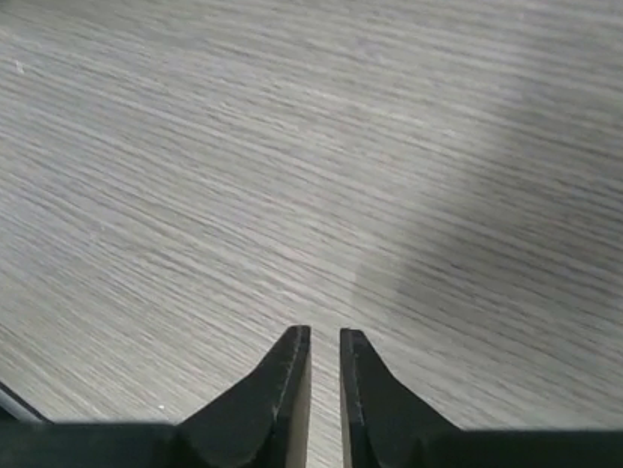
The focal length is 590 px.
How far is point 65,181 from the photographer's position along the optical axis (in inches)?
9.25

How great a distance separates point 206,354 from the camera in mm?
214

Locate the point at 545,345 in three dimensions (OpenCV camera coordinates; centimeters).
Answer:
(5.7, 2.7, 14.0)

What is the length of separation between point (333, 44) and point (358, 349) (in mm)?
79

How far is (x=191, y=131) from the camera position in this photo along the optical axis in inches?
7.45

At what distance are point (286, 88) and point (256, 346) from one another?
0.09 meters

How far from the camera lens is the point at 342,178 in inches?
6.36

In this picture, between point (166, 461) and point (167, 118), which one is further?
point (167, 118)

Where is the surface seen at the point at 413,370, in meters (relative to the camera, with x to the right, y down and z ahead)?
(0.029, 0.039, 0.164)

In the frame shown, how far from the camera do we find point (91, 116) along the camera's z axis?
215 millimetres

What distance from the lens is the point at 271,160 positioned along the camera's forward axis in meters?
0.17

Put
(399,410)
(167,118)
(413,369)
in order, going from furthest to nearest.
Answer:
1. (167,118)
2. (413,369)
3. (399,410)

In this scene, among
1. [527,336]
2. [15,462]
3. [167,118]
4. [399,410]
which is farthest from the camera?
[167,118]

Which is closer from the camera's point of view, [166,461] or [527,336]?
[166,461]

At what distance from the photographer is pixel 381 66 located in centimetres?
14.7

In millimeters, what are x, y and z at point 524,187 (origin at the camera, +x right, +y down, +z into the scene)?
(49, -11, 134)

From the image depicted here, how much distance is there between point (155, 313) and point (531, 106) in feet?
0.51

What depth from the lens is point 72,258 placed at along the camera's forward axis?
0.25 meters

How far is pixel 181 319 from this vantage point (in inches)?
8.55

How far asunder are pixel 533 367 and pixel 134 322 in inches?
6.10

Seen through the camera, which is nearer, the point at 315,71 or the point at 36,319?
the point at 315,71

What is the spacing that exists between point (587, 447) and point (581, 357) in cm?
11.5

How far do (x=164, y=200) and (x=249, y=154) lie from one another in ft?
0.14
